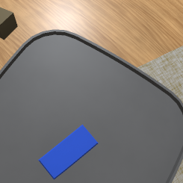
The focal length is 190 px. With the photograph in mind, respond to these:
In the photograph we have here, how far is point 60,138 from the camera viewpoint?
0.636 feet

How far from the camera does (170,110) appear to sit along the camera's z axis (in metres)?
0.226

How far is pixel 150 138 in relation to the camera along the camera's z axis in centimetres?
20.8

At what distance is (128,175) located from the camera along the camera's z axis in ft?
0.620

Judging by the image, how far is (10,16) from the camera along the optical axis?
0.727 ft

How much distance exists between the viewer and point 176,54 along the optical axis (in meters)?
0.268

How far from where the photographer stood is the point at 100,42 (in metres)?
0.253

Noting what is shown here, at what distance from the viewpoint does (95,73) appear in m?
0.230
